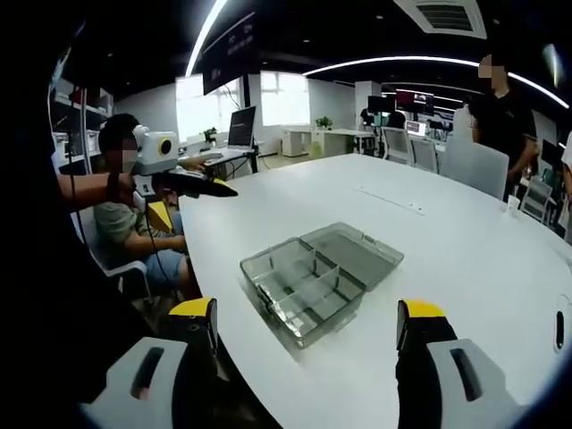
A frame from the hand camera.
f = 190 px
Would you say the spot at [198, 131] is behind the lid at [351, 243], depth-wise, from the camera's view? yes
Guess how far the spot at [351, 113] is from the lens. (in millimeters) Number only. 6070
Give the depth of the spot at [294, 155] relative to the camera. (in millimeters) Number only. 4978
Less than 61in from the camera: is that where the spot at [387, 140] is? no
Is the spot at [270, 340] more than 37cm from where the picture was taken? no
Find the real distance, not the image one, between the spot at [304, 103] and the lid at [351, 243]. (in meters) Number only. 5.930
